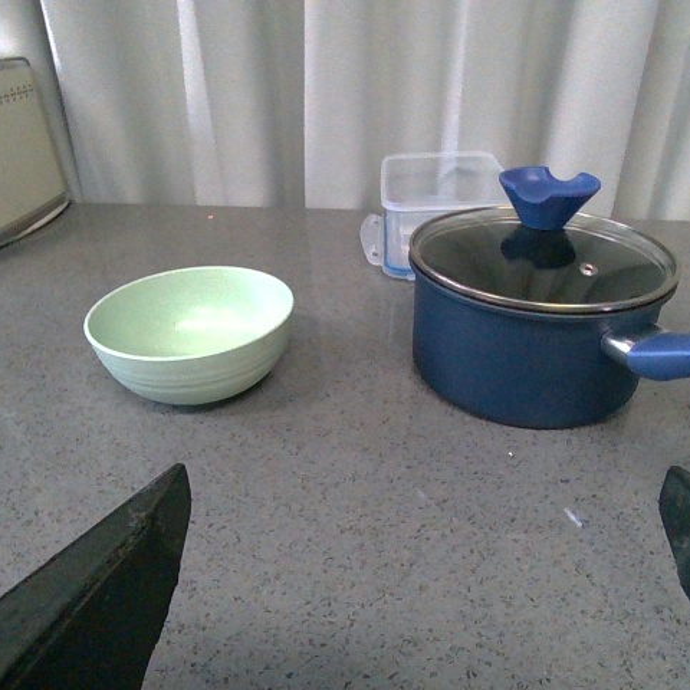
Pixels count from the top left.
The real width of the green bowl is roughly twelve centimetres.
The green bowl appears at a camera distance of forty-three centimetres.
